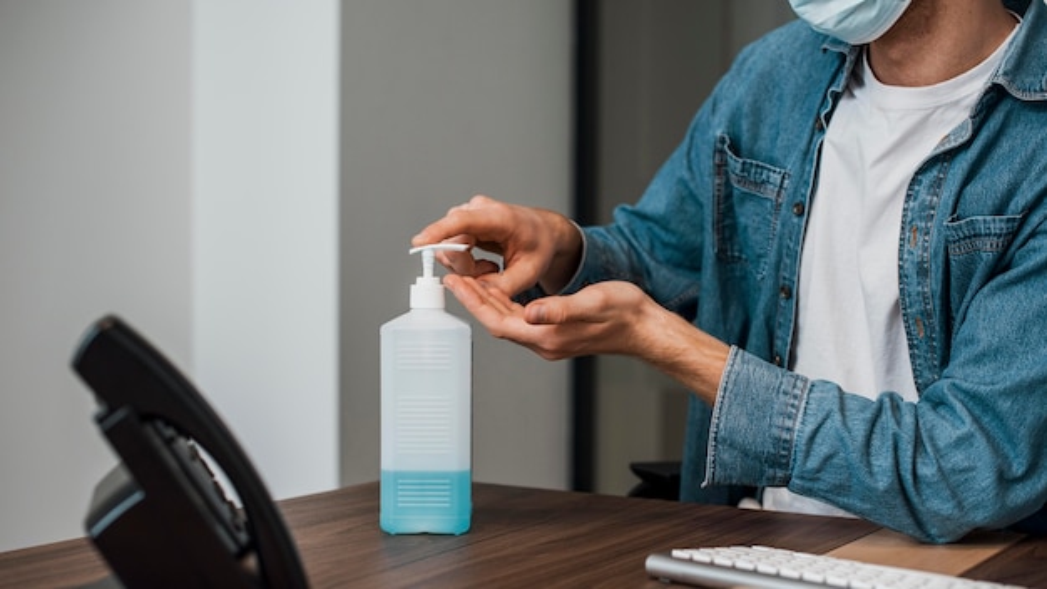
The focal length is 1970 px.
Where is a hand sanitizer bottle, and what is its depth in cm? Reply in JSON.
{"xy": [427, 412], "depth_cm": 166.6}
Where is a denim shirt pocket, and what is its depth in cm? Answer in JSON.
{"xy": [746, 208], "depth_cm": 212.5}
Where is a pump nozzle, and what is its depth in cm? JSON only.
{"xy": [429, 280], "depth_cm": 166.4}
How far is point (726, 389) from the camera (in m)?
1.75
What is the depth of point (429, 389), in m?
1.66
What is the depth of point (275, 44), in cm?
280.0
